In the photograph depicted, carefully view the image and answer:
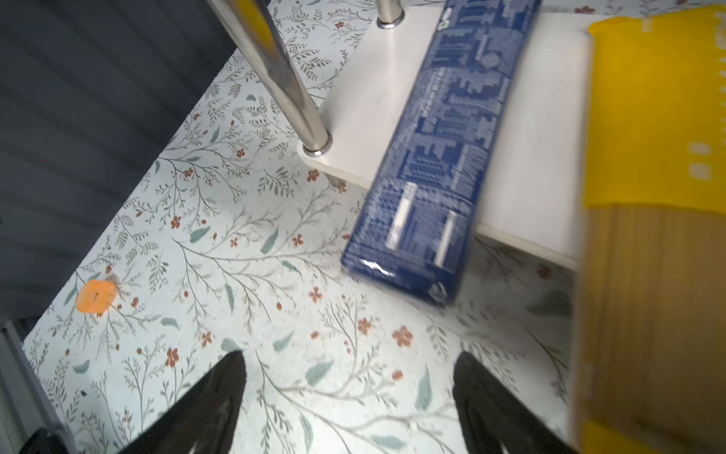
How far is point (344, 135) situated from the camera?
0.791ft

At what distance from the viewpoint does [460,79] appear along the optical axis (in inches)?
7.06

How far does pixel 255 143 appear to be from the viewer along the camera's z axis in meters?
0.37

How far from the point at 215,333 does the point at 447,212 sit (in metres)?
0.27

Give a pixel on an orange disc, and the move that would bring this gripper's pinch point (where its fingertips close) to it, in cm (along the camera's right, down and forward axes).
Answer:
(96, 295), offset (-32.6, 4.0, 23.3)

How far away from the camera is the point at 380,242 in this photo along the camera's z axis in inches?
6.16

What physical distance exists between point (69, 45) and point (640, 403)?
0.63m

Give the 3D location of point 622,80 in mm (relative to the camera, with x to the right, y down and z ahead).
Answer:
(177, -86, 165)

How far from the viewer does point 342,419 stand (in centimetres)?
21.8

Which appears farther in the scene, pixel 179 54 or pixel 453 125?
pixel 179 54

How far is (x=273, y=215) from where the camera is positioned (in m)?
0.31

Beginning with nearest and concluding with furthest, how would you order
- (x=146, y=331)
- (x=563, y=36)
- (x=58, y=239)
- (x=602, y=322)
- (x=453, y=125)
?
1. (x=602, y=322)
2. (x=453, y=125)
3. (x=563, y=36)
4. (x=146, y=331)
5. (x=58, y=239)

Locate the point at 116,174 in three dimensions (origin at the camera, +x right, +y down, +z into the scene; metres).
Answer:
(-0.397, -0.075, 0.431)

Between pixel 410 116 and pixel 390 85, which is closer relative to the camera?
pixel 410 116

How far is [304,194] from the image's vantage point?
12.25 inches

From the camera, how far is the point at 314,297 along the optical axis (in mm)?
262

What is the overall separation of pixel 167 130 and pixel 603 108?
1.957ft

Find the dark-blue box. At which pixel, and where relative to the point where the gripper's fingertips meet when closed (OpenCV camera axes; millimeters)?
(443, 157), offset (60, -88, 68)

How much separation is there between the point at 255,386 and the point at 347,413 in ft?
0.31
